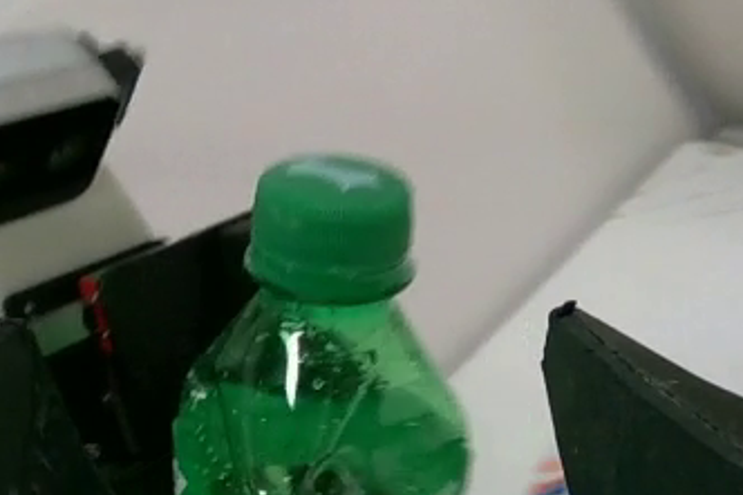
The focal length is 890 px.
How far to the side of the end effector does the bottle at 316,482 lie? Use millimeters. Use signs: + is right.
=> 5
Depth to the bottle at 316,482, please. Use millimeters.
=> 167
